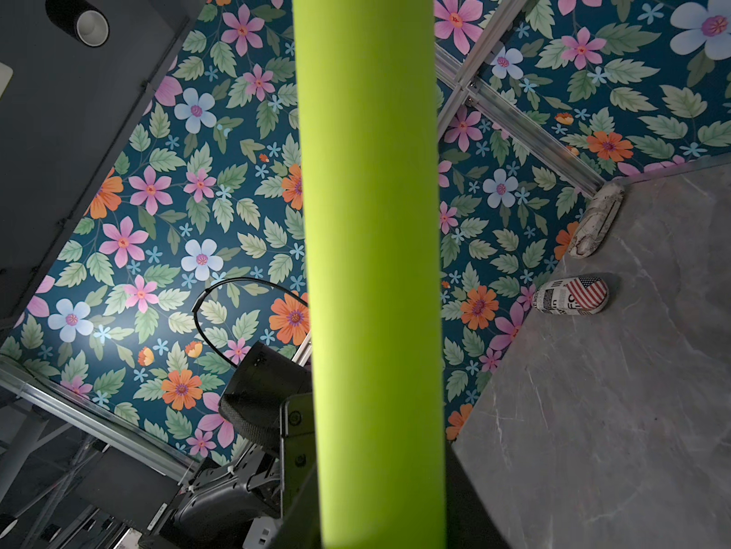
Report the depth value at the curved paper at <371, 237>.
~5.0 cm
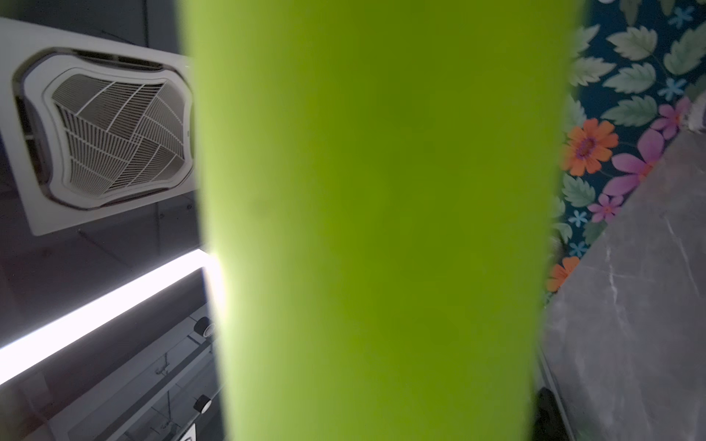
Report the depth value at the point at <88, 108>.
~128.1 cm
